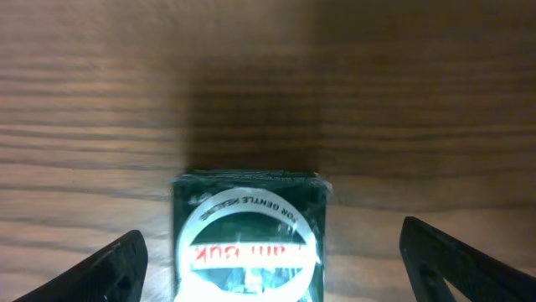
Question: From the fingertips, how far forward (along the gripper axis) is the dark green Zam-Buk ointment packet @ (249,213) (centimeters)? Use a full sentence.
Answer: Counting only the direction the gripper points, the dark green Zam-Buk ointment packet is ahead of the jaw tips by 0.6 centimetres.

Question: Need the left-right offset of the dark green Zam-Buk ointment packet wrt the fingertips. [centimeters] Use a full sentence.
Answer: Centering the tool tip on the dark green Zam-Buk ointment packet calls for a sideways translation of 0.5 centimetres to the left.

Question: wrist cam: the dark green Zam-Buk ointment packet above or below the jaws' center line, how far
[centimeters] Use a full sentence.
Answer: In the wrist view, the vertical jog that puts the tool tip in line with the dark green Zam-Buk ointment packet is 1.1 centimetres up.

